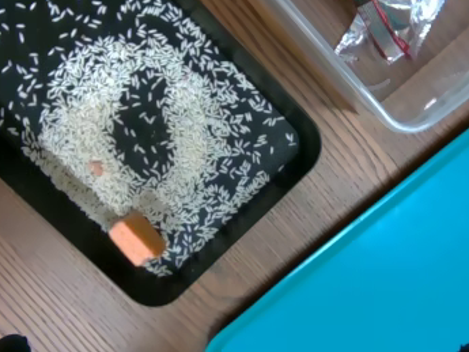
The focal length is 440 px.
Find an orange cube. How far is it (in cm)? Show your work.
Location: (136, 237)
Endpoints: (120, 221), (156, 257)
Apparent size = √((156 - 120)² + (257 - 221)²) = 51 px
Real size ≈ 3.8 cm
Depth = focal length · real size / apparent size = 440 · 3.8 / 51 = 32.8 cm
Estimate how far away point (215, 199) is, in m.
0.355
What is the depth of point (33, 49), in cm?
33.4
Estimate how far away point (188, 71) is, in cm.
33.7
